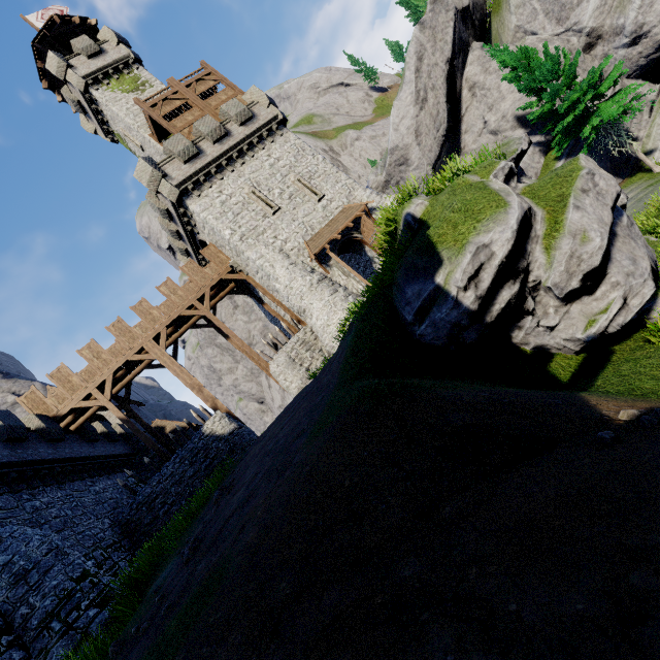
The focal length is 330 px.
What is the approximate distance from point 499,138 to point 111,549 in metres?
38.6

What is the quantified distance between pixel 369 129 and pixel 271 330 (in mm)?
33670

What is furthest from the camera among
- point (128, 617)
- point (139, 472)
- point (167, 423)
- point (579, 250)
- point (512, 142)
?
point (167, 423)

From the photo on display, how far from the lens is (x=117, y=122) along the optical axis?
28281mm

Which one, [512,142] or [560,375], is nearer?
[560,375]

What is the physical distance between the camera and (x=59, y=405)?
19.4 metres

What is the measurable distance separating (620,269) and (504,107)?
29.1 meters

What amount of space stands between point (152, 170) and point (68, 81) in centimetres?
1620

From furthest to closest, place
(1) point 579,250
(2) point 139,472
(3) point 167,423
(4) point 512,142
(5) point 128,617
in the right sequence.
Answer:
1. (3) point 167,423
2. (2) point 139,472
3. (4) point 512,142
4. (5) point 128,617
5. (1) point 579,250

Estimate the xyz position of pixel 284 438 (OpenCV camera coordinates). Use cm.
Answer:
(-125, 297, 901)

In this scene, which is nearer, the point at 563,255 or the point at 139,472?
the point at 563,255

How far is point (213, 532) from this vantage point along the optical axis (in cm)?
717

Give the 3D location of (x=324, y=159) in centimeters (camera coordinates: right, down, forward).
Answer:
(-42, -1262, 2441)

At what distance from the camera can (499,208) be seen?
246 inches

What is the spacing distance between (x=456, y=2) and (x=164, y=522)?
43.6 meters

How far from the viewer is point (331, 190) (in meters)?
23.6

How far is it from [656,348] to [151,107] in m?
30.8

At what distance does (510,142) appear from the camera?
1132 cm

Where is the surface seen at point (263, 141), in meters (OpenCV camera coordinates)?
(-4.85, -13.73, 24.08)

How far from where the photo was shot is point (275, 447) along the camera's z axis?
912 centimetres

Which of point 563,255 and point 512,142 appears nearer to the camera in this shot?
point 563,255

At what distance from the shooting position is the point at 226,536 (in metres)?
5.93

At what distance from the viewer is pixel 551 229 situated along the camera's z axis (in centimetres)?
632
